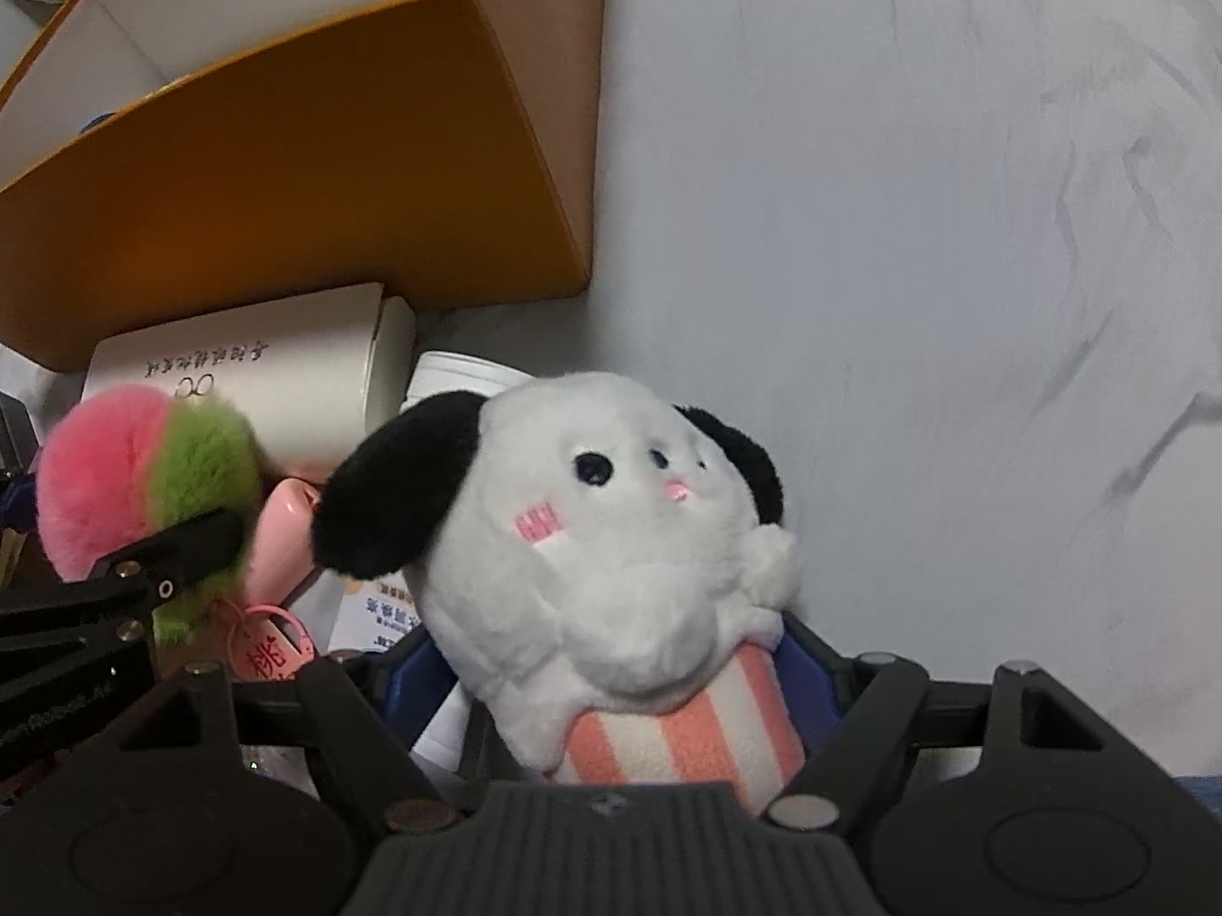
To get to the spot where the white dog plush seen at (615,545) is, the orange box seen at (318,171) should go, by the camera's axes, 7.3 centimeters to the right, 8.5 centimeters down and 3.5 centimeters back.
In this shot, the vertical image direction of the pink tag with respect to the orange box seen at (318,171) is down.
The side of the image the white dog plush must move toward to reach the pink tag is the left.
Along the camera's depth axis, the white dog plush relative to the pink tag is closer.
